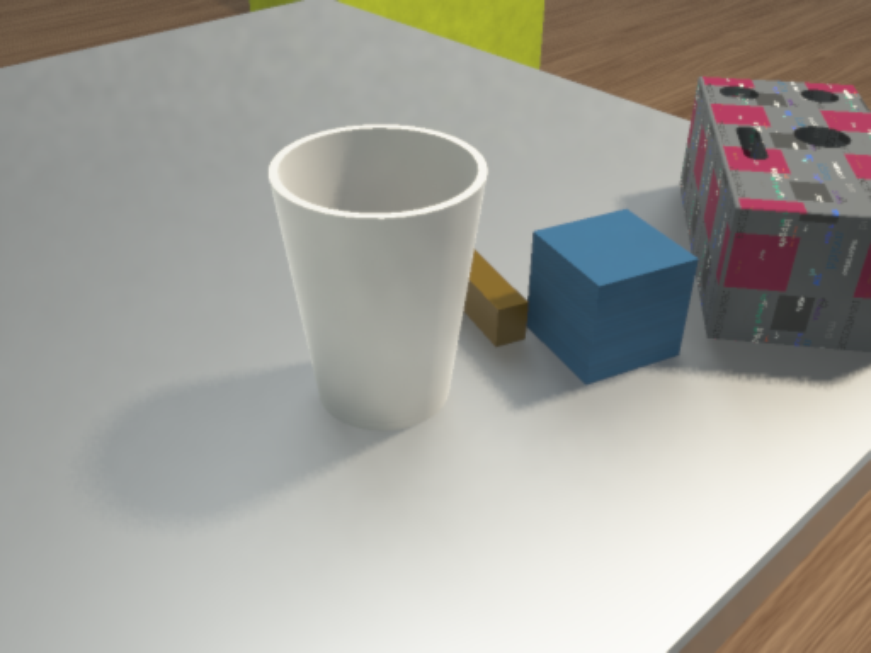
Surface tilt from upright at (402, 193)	7°
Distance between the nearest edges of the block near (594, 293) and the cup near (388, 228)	1.7 inches
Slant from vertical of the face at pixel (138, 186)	90°
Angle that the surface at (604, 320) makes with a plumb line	0°
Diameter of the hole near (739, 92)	0.8 inches
